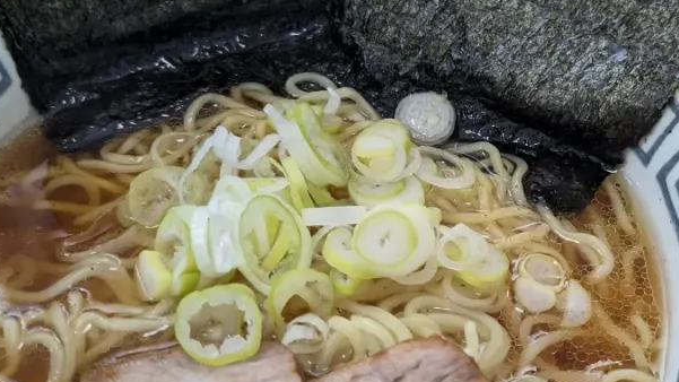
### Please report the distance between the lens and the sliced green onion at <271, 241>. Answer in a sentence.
In camera coordinates, the sliced green onion at <271, 241> has a depth of 25.3 cm.

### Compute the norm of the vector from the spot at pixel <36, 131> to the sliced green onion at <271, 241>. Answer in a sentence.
The distance from the spot at pixel <36, 131> to the sliced green onion at <271, 241> is 7.9 cm.

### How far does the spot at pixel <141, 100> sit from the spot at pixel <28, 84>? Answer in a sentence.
The actual distance between the spot at pixel <28, 84> and the spot at pixel <141, 100> is close to 2.8 cm.

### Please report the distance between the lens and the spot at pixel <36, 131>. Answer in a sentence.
Measured from the camera, the spot at pixel <36, 131> is 28.5 cm away.

